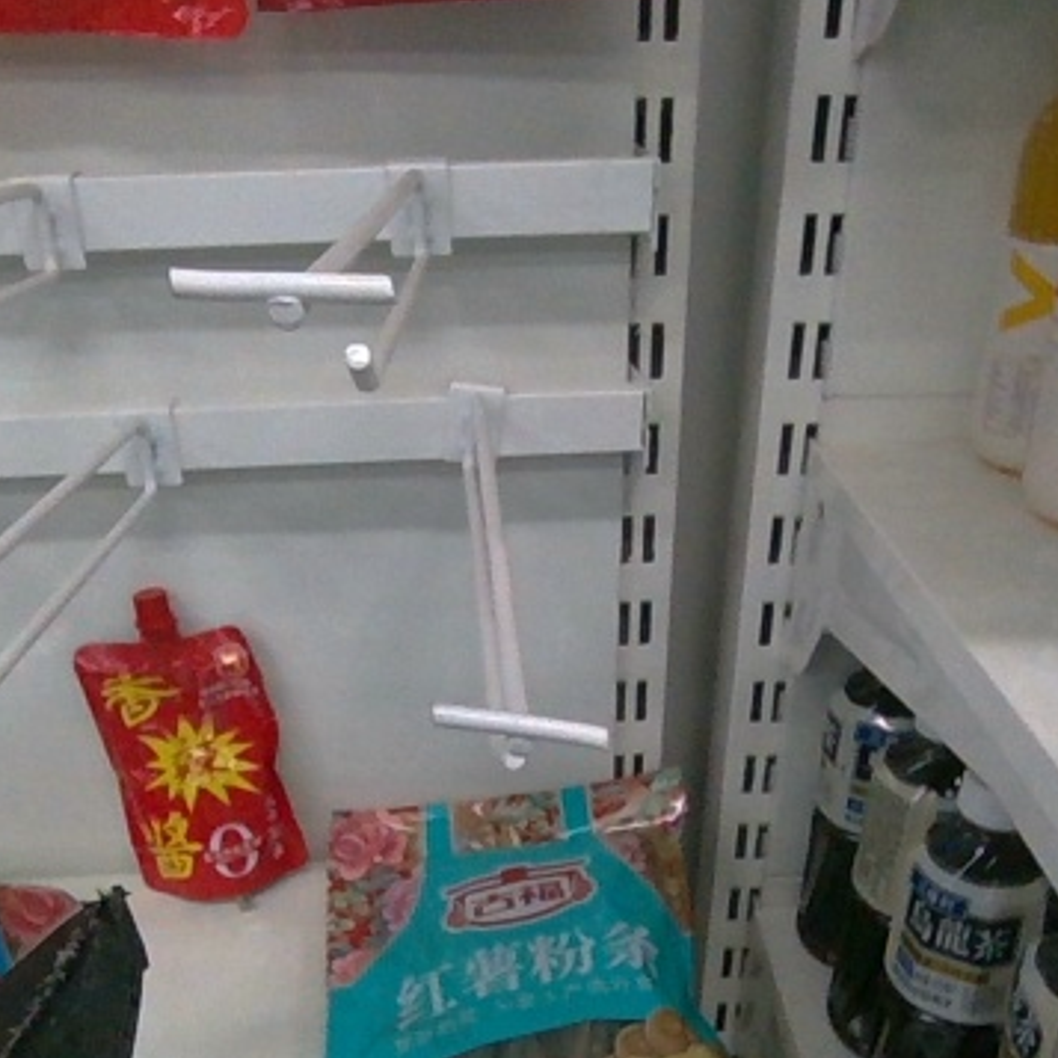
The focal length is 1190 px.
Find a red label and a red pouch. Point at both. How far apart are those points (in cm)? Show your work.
Red label: at (511, 896), depth ≈ 59.7 cm
Red pouch: at (182, 712), depth ≈ 61.8 cm
Offset in the image plane ≈ 19.4 cm
Depth offset = 61.8 - 59.7 = 2.1 cm
Total distance = √(offset in the image plane² + depth offset²) = √(19.4² + 2.1²) = 19.5 cm
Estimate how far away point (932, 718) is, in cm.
43.6
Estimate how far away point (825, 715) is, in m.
0.662
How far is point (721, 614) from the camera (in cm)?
66.2
